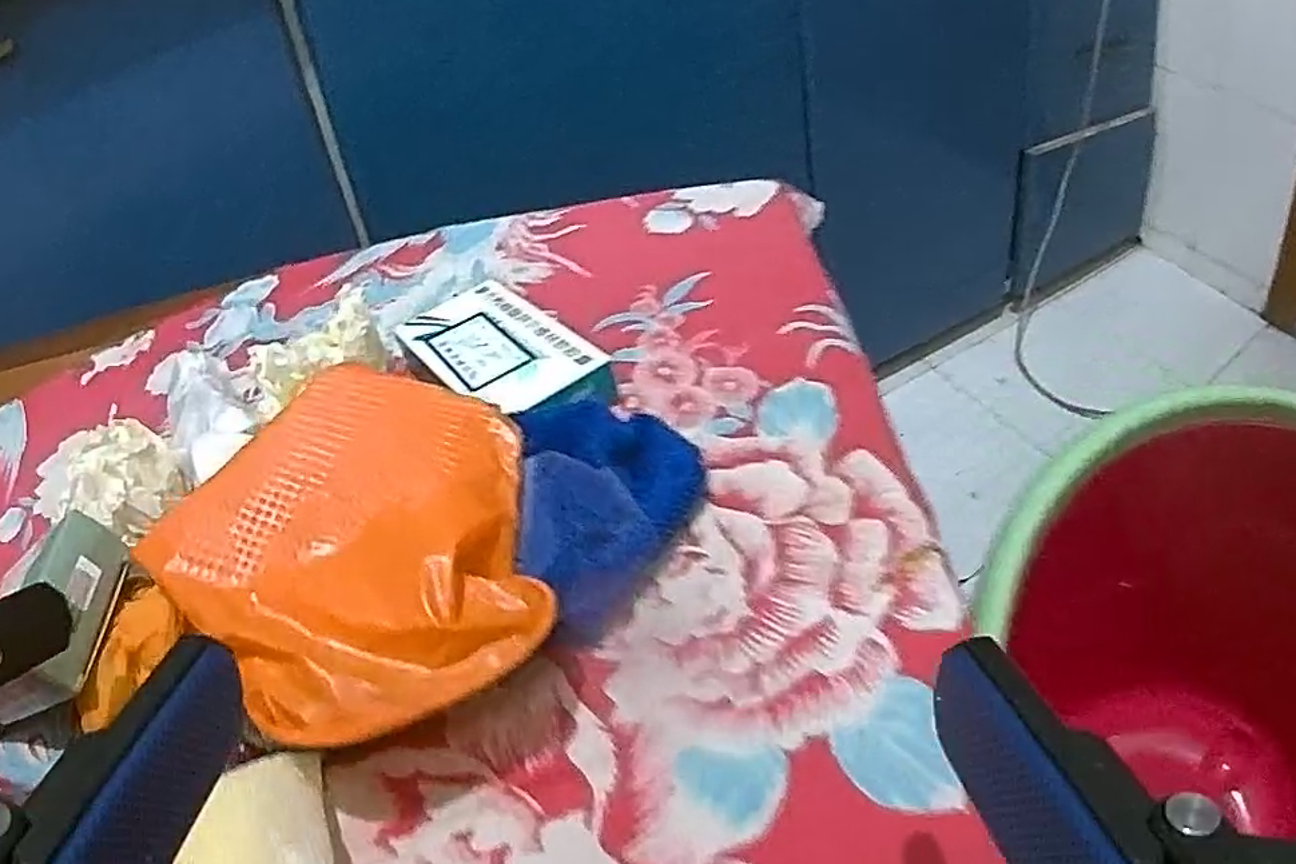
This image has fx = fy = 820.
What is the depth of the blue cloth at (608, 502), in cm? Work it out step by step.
Actual size ≈ 6.3 cm
Edge pixels: (608, 407), (610, 618)
Size in pixels = √((610 − 608)² + (618 − 407)²) = 211 px
Depth = focal length × actual size / size in pixels = 820 × 6.3 / 211 = 24.5 cm
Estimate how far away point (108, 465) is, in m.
0.25
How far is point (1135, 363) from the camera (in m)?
1.03
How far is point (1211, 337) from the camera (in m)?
1.03
